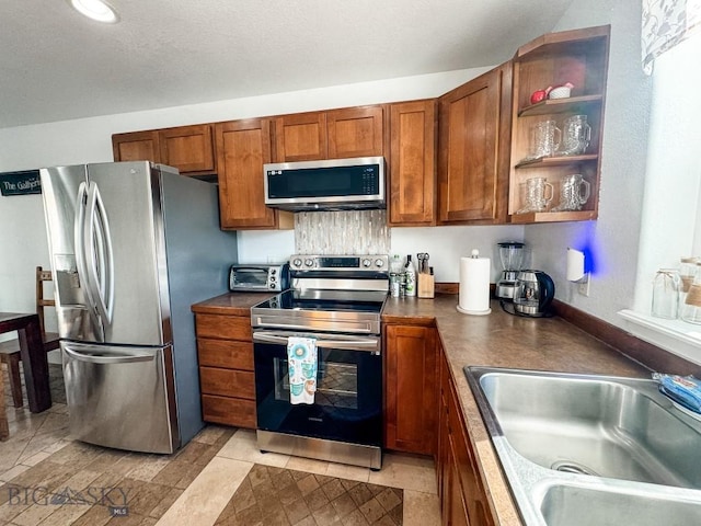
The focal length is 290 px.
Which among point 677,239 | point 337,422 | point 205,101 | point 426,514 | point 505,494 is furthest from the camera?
point 205,101

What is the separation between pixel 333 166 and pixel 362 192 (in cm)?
24

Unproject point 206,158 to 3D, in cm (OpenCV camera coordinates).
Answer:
(-106, -77, 215)

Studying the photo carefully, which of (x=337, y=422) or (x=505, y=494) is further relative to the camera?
(x=337, y=422)

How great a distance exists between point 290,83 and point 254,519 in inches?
106

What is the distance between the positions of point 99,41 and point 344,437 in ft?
8.65

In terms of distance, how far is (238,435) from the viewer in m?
2.01

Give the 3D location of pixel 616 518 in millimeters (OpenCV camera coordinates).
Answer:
(490, 472, 536)

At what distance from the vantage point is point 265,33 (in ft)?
5.20

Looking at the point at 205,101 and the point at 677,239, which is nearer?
the point at 677,239

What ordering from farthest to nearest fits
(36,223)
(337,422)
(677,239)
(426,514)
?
(36,223)
(337,422)
(426,514)
(677,239)

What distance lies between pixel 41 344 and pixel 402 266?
293 centimetres

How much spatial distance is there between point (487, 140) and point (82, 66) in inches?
100

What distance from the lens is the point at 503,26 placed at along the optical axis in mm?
1577

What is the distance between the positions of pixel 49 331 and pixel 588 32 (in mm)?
4747

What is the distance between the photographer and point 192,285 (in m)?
1.93

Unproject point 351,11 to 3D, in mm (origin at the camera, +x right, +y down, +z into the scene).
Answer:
(3, -1240, 1435)

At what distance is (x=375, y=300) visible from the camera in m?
1.95

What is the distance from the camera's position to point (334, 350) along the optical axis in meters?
1.67

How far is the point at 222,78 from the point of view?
205 cm

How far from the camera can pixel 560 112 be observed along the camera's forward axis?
1.34 m

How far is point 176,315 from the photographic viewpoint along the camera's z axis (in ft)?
5.88

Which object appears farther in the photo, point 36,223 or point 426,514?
point 36,223
